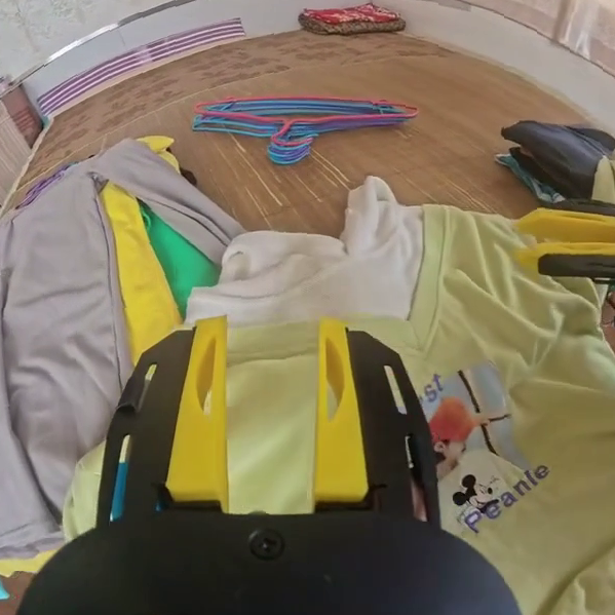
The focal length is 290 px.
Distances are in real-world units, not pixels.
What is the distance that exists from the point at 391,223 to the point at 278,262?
5.25 inches

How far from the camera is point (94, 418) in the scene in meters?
0.202

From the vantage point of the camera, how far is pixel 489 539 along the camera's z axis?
17.1cm

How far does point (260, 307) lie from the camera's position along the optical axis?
0.241 m

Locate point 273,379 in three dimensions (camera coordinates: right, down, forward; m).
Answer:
(-0.023, 0.050, 0.197)

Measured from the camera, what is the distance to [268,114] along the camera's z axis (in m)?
0.531

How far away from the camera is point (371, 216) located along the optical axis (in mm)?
300

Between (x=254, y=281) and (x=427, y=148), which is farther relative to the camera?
(x=427, y=148)

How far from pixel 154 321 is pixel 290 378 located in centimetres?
14.0

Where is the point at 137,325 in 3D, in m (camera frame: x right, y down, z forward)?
(-0.157, 0.016, 0.239)

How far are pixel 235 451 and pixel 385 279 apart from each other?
0.188 m

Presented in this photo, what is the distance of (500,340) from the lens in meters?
0.253

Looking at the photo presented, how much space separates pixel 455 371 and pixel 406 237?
14.6 centimetres

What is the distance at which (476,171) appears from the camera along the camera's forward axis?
425mm

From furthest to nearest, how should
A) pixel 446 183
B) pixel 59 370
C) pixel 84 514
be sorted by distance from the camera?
pixel 446 183, pixel 59 370, pixel 84 514

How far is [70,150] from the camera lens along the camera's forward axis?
64.2cm

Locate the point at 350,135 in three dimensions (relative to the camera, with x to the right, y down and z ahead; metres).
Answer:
(0.085, -0.319, 0.485)

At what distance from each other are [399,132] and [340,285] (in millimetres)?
432

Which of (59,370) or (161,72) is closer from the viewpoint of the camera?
(59,370)

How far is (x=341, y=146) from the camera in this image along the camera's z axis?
461mm

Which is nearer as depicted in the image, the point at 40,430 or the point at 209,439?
the point at 209,439

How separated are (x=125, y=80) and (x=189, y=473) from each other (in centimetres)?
179.9

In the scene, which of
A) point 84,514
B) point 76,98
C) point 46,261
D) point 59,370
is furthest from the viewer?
point 76,98
